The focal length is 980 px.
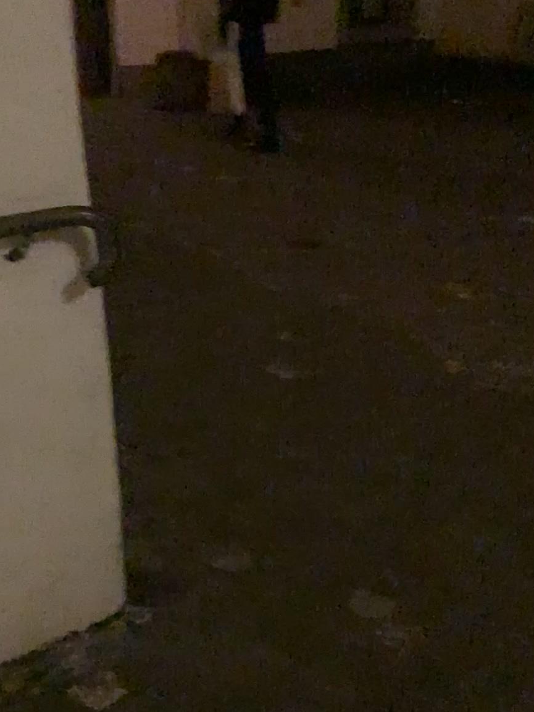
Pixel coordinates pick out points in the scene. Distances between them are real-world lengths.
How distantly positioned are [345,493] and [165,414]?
668mm

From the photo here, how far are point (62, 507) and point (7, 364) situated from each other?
32 centimetres

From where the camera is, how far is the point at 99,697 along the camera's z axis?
70.9 inches

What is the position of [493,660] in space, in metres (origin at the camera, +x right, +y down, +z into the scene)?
(0.44, 0.59, 1.89)

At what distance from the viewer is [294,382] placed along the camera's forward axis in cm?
316

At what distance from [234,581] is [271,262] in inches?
96.5

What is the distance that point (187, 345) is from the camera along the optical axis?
11.3ft

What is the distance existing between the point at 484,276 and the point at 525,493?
1892 mm

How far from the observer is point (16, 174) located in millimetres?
1607

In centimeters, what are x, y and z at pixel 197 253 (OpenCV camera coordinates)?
(-32, -47, 453)

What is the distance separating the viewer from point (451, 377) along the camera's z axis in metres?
3.23

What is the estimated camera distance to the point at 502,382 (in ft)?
10.5

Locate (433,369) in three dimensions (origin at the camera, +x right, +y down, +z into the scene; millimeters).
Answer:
(547, 45, 3300)

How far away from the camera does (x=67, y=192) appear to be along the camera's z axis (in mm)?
1648

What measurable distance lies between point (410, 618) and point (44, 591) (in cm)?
75

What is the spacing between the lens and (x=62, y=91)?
63.3 inches

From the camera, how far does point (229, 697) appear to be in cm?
180
